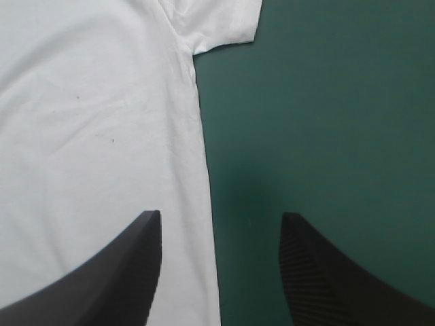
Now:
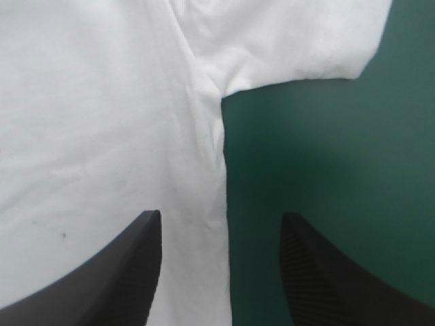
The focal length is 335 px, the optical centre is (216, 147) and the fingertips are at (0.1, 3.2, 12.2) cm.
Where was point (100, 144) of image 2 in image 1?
[133, 87]
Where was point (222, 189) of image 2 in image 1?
[197, 104]
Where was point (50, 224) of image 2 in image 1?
[105, 134]
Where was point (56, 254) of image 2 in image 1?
[109, 152]
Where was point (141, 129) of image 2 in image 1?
[154, 75]
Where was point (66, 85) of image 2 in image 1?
[115, 60]
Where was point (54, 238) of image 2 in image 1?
[107, 143]
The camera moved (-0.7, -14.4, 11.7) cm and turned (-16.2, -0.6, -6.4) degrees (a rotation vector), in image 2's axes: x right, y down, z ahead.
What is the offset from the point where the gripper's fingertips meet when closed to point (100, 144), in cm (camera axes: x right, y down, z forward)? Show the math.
Same point in image 1: (133, 87)
Lens distortion: small
Without the rotation = (133, 87) rotated by (16.2, 0.6, 6.4) degrees = (142, -29)
Shift in y = -29 - 144 = -173 px
Pixels from centre = -29 - 147 = -176 px
Depth = (focal length * move down - pixels from centre * move ahead) / shift = (335 * (-14.4) - (-176) * 11.7) / (-173) = (-4824 - (-2059.2)) / (-173) = -2764.8 / (-173) = 16.0 cm
Right of the camera = (x - centre x) * depth / focal length = (100 - 216) * 16.0 / 335 = -5.5 cm
Down from the camera = (y - centre y) * depth / focal length = (144 - 147) * 16.0 / 335 = -0.1 cm
Offset = (right, down, depth) - fingertips = (-5.5, -0.1, 16.0) - (0.1, 3.2, 12.2) = (-5.6, -3.3, 3.8) cm
Is that point where the fingertips would close? no
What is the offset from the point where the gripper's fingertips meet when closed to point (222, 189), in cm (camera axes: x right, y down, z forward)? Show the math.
Same point in image 1: (197, 104)
Lens distortion: small
Without the rotation = (197, 104) rotated by (16.2, 0.6, 6.4) degrees = (210, 0)
Shift in y = 0 - 189 = -189 px
Pixels from centre = 0 - 147 = -147 px
Depth = (focal length * move down - pixels from centre * move ahead) / shift = (335 * (-14.4) - (-147) * 11.7) / (-189) = (-4824 - (-1719.9)) / (-189) = -3104.1 / (-189) = 16.4 cm
Right of the camera = (x - centre x) * depth / focal length = (222 - 216) * 16.4 / 335 = 0.3 cm
Down from the camera = (y - centre y) * depth / focal length = (189 - 147) * 16.4 / 335 = 2.1 cm
Offset = (right, down, depth) - fingertips = (0.3, 2.1, 16.4) - (0.1, 3.2, 12.2) = (0.2, -1.1, 4.2) cm
Is that point where the fingertips would close? no
